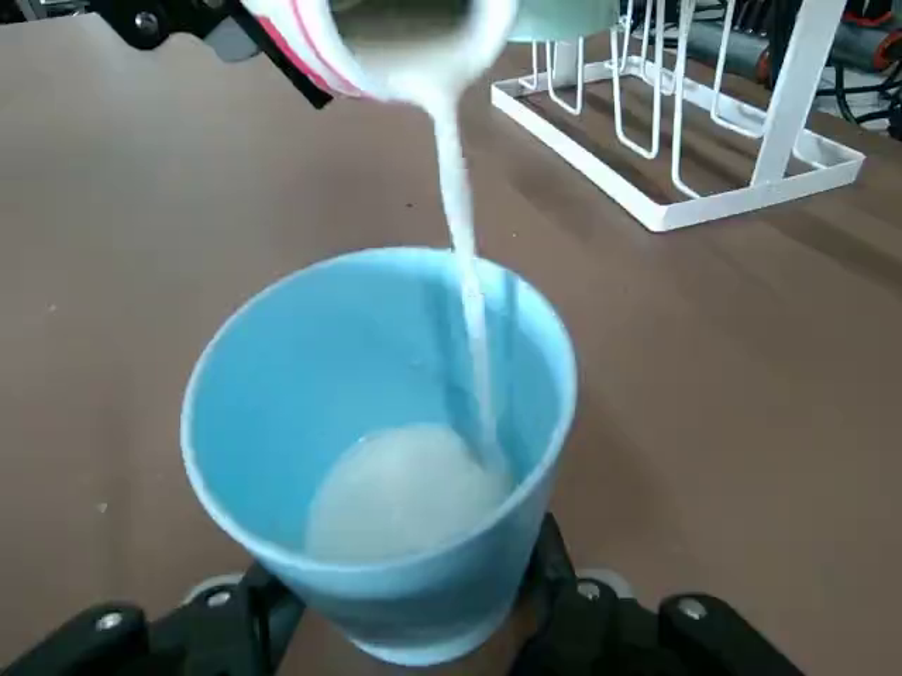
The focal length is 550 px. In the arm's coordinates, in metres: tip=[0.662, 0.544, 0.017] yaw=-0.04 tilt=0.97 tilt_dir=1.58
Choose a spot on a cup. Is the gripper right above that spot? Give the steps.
Cup: at (289, 410)
Going straight down, the gripper lands at: (422, 531)
Gap right in the image ≈ -0.028 m
Gap up in the image ≈ 0.007 m
Image right, in the arm's axes = (cos(yaw), sin(yaw)) = (cos(-0.04), sin(-0.04)) = (0.999, -0.040)
Image up, in the arm's axes = (-sin(yaw), cos(yaw)) = (0.040, 0.999)
Move = gap right × image right + gap up × image up = -0.028 × (0.999, -0.040) + 0.007 × (0.040, 0.999) = (-0.028, 0.008) m
Goal = tip + move = (0.662, 0.544) + (-0.028, 0.008) = (0.634, 0.552) m
Length of the move = √((-0.028)² + 0.008²) = 0.029 m
Lined up (within 0.02 m)? 0.029 ≥ 0.02, so no
